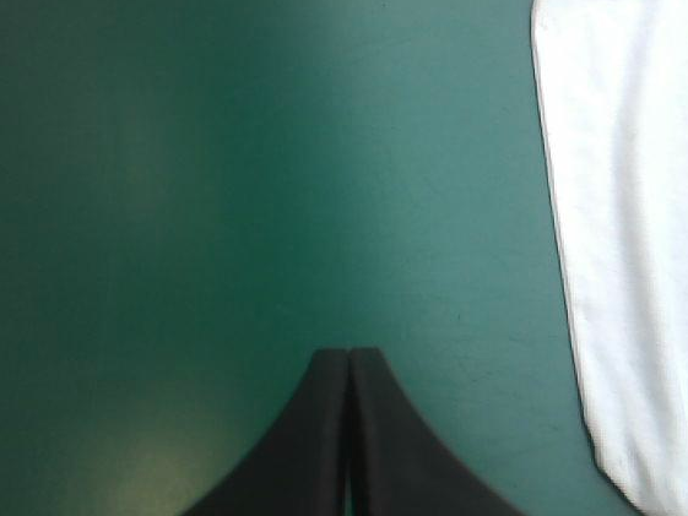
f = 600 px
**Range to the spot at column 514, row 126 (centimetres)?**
roughly 36.6 centimetres

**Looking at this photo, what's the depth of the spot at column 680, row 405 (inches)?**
roughly 12.4 inches

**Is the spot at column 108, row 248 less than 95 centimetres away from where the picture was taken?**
yes

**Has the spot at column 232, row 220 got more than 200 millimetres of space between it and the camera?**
yes

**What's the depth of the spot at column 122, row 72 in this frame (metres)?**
roughly 0.411 metres

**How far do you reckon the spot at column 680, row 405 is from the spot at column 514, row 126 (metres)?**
roughly 0.176 metres

